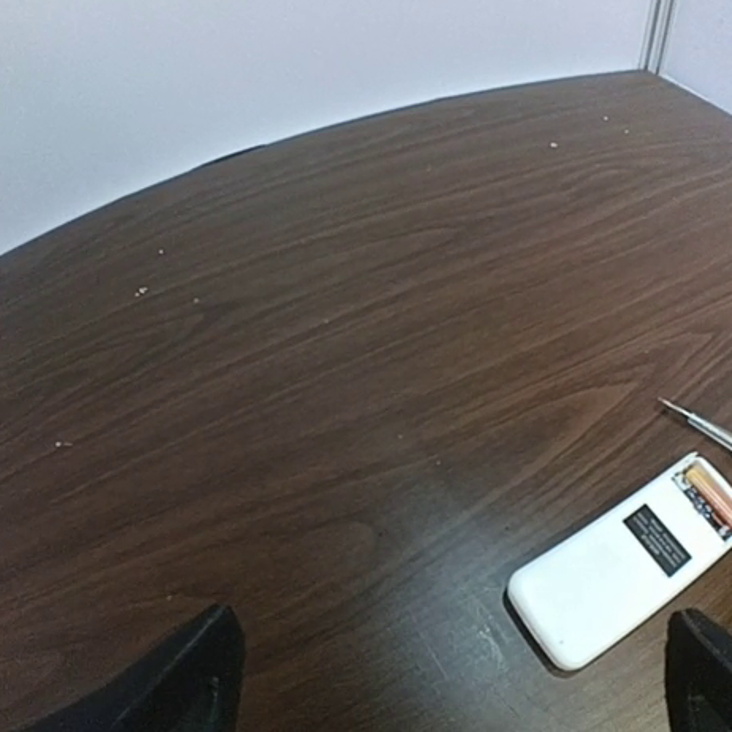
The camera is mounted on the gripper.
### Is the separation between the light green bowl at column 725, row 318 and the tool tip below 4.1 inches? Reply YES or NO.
I can't spot any light green bowl.

### remote visible? Reply YES or NO.
YES.

